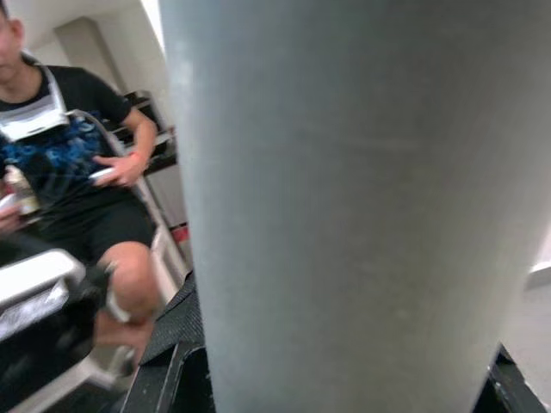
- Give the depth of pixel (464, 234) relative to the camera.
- 5 cm
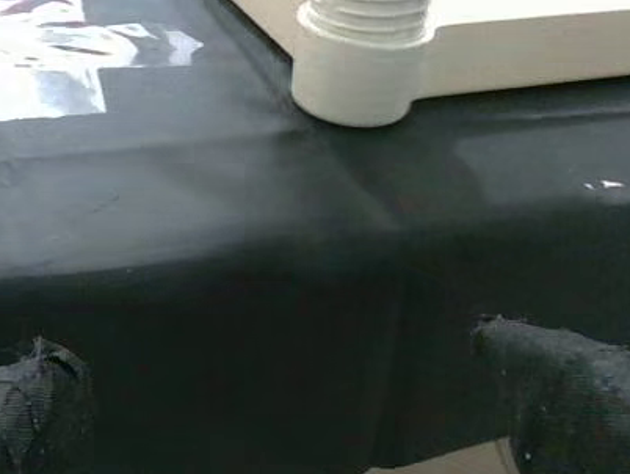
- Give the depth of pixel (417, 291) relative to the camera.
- 21 cm
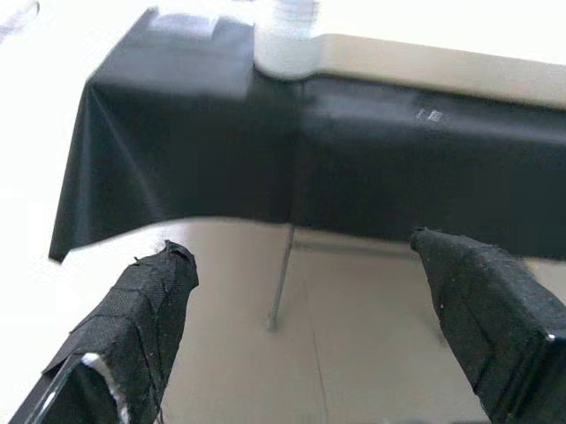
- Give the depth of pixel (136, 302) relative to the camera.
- 7 cm
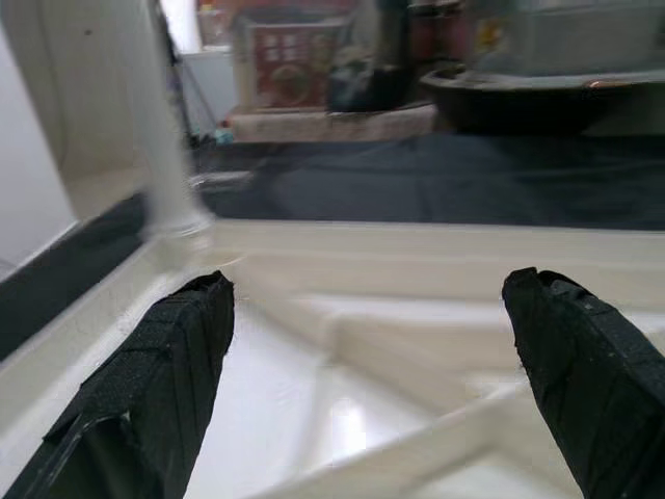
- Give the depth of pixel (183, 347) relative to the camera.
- 7 cm
